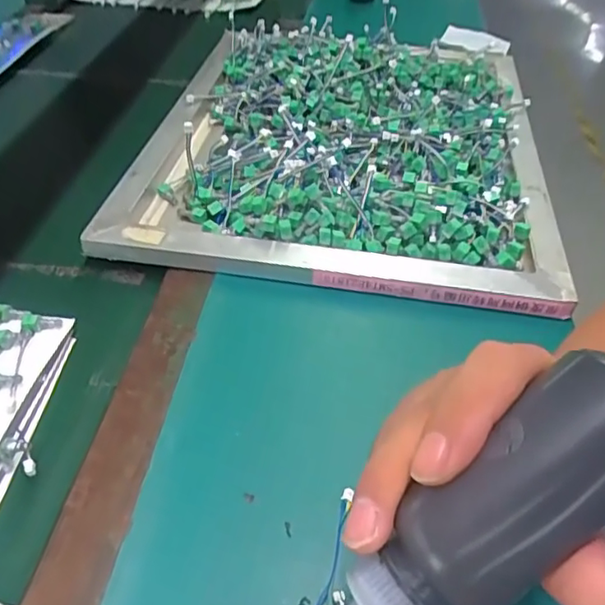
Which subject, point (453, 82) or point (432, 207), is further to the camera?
point (453, 82)

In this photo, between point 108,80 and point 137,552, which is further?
point 108,80

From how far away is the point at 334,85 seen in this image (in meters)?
0.743

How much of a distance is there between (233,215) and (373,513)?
15.64 inches

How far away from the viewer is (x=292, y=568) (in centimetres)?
31.5

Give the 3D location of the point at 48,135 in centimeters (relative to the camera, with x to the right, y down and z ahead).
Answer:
(-34.9, -22.9, 77.6)

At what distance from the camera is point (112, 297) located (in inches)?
19.84

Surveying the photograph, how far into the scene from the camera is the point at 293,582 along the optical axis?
1.018 ft

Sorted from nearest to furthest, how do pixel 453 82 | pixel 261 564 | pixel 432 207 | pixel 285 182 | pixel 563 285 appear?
pixel 261 564
pixel 563 285
pixel 432 207
pixel 285 182
pixel 453 82

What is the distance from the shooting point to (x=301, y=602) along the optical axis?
11.90 inches

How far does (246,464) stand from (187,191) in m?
0.318

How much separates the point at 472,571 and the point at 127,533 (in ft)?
0.766

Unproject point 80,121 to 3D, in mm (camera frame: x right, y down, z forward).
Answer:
(-323, -264, 826)

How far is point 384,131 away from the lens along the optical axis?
629 millimetres

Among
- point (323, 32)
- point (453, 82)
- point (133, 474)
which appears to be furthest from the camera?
point (323, 32)

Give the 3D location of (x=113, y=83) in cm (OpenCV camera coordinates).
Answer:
(-28.9, -33.3, 86.5)

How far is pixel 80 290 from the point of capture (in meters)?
0.511

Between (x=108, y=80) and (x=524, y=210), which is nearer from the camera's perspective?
(x=524, y=210)

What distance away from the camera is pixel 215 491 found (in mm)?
349

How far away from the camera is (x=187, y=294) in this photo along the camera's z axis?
18.96 inches

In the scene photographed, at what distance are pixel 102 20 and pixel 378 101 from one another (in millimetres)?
702

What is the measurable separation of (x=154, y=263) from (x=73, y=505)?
227 millimetres

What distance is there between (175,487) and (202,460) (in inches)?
0.96
